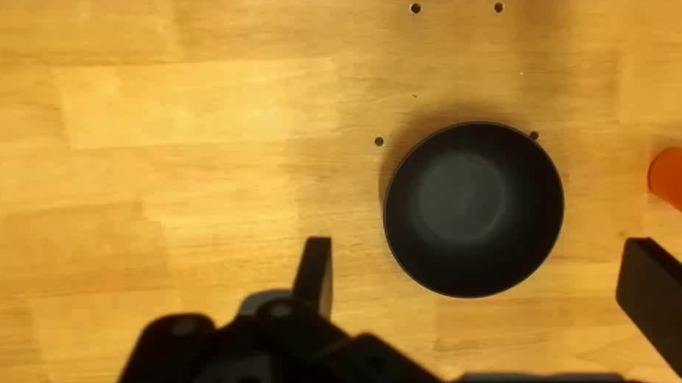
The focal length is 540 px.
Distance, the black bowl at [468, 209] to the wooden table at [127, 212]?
35.2cm
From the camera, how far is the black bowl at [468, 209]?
55.6cm
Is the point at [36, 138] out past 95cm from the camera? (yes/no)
no
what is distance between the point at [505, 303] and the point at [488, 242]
8.1cm
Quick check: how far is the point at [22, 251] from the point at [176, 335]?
55.8cm
